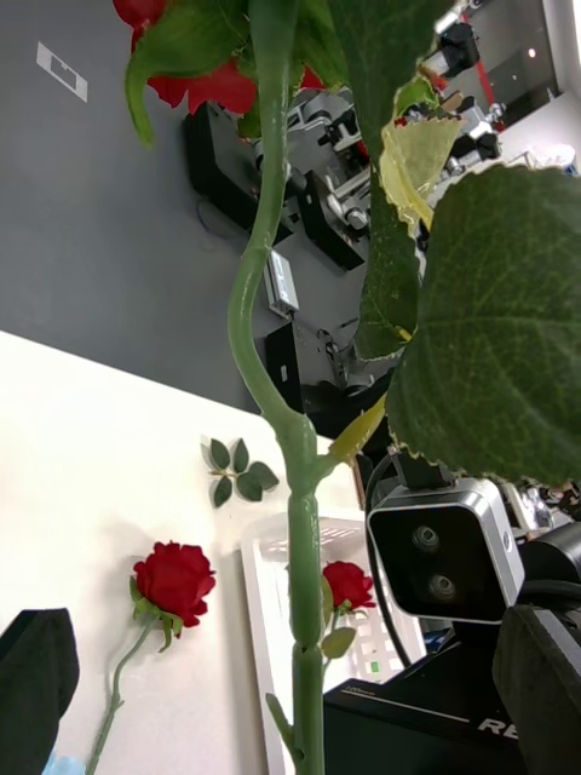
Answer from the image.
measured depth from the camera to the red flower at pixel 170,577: 45.8 cm
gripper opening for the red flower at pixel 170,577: 6.9 cm
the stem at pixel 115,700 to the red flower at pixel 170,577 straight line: 11.0 cm
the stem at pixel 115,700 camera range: 41.6 cm
